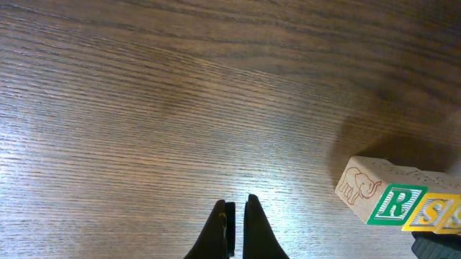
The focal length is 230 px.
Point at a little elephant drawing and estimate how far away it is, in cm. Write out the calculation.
Location: (357, 186)
Edges: (342, 180), (371, 196)
Span in pixels = √((371 − 342)² + (196 − 180)²) = 33 px
Real span ≈ 2.1 cm
Depth = focal length × real span ÷ span in pixels = 230 × 2.1 ÷ 33 = 14.6 cm
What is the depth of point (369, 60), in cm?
12.7
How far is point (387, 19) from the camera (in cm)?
11.9
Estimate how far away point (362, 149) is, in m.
0.151
